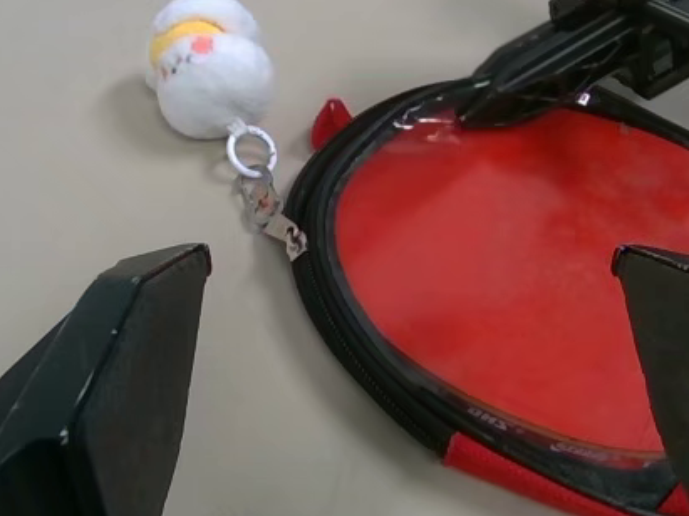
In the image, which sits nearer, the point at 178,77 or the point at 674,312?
the point at 674,312

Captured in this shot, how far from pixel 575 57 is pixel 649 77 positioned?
3.3 cm

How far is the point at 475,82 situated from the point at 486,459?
6.24 inches

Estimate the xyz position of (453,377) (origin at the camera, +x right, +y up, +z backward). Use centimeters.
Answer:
(3.5, -3.8, -20.9)

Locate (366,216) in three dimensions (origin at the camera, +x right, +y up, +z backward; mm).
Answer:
(9, 16, -252)

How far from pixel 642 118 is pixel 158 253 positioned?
244mm

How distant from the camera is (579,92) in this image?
26.5 centimetres

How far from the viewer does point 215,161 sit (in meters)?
0.284

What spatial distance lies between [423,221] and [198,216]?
9.1 centimetres

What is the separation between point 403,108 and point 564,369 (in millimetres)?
128

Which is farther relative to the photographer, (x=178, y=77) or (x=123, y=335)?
(x=178, y=77)

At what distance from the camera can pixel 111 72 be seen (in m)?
0.323

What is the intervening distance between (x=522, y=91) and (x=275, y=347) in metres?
0.142

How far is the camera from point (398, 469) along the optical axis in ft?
0.672

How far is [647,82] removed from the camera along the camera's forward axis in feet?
0.850

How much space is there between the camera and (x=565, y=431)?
0.642 ft

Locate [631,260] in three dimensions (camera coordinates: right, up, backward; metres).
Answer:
(0.045, 0.000, -0.101)

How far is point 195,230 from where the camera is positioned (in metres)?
0.262

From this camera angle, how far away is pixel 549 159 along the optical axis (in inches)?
10.54

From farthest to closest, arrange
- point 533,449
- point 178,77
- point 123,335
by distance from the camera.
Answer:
point 178,77, point 533,449, point 123,335

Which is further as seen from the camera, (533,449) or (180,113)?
(180,113)

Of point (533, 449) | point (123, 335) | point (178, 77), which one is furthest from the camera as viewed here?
point (178, 77)

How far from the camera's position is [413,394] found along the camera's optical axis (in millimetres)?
201
